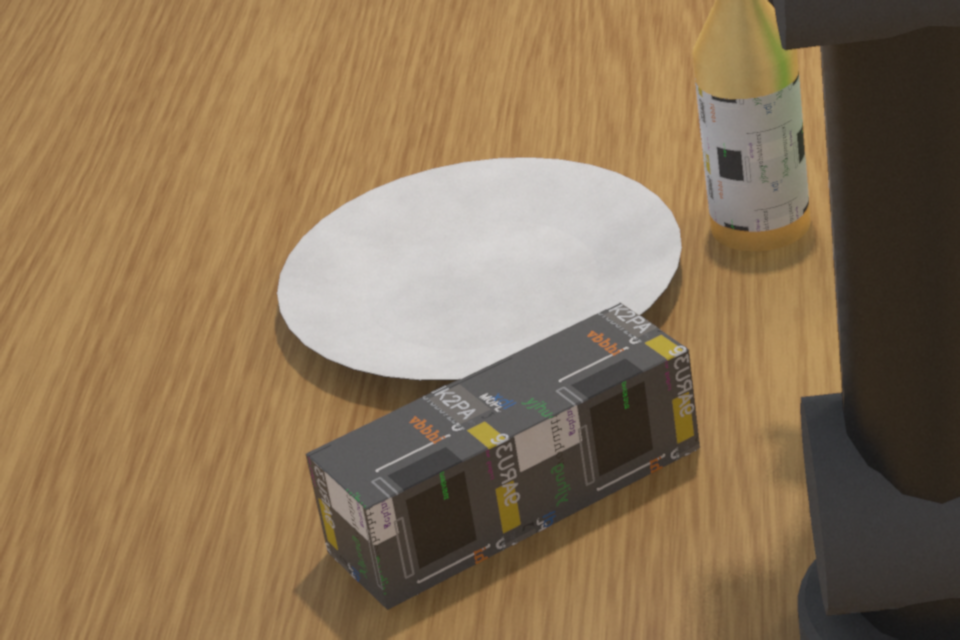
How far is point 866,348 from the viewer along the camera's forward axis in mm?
1088

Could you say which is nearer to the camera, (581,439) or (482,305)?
(581,439)

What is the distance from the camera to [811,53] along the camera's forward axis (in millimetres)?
1776

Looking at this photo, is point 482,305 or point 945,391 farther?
point 482,305

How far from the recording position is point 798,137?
1.54 m

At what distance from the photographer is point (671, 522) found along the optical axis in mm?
1347

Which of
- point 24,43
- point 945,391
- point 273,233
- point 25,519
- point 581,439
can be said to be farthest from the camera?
point 24,43

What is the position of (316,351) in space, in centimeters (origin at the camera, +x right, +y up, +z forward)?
(-10.3, -2.0, 154.0)

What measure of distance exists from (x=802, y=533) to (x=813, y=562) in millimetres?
73

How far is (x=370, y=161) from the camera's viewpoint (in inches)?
68.30

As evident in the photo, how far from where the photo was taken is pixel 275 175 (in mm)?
1737

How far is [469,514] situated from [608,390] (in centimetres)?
10.3

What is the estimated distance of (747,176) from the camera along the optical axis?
153.5 centimetres

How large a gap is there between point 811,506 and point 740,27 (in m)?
0.39

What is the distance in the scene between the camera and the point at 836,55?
99.9cm

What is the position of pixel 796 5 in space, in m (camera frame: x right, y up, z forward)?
(0.122, 0.122, 0.944)

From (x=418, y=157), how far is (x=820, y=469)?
2.139ft
